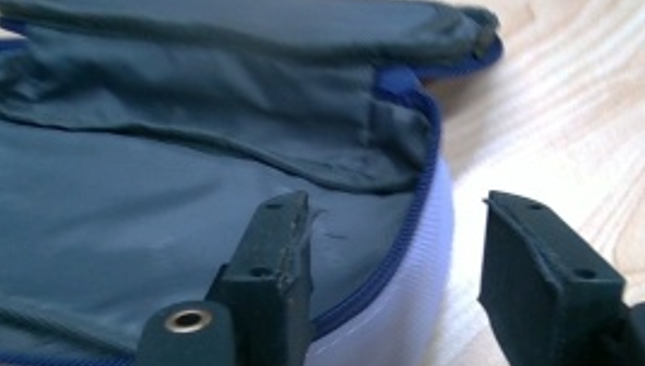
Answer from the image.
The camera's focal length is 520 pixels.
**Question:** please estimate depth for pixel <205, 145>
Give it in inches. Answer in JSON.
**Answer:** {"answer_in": 8.7}

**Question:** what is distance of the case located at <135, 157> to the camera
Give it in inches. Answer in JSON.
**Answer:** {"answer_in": 8.6}

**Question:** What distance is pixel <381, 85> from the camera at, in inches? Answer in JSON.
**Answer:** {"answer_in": 8.2}

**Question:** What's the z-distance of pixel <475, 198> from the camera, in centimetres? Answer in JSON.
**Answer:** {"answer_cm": 19.1}

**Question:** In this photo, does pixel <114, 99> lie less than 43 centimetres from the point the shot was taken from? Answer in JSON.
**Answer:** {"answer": true}

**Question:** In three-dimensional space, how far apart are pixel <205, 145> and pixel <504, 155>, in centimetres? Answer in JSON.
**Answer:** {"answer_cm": 12.2}

